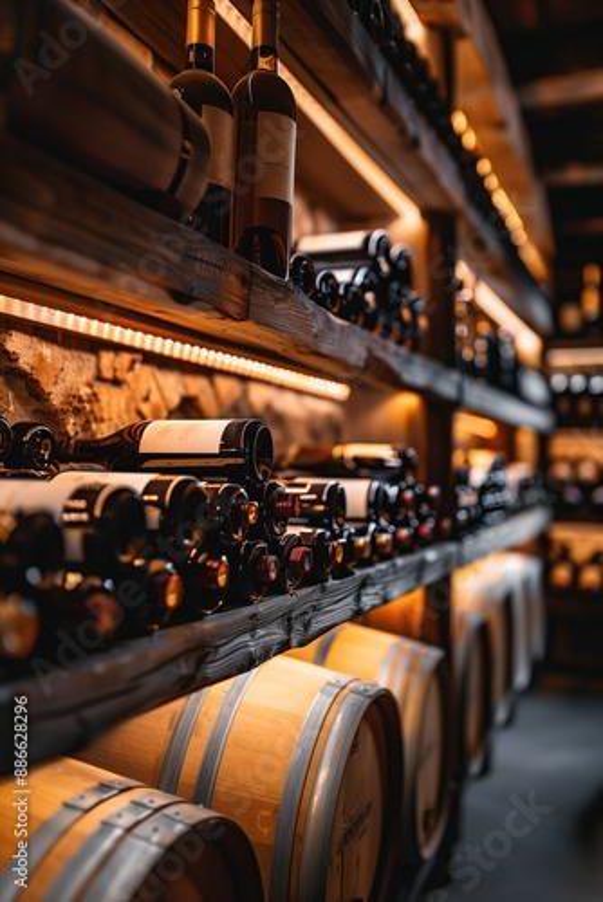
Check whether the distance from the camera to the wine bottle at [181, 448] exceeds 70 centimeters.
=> yes
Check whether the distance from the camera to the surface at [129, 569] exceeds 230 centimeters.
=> no
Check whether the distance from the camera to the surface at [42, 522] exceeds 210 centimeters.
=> no
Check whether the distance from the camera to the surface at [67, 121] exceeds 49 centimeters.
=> yes
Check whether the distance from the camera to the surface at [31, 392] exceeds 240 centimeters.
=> no
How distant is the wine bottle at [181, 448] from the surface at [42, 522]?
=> 0.315 meters or so.
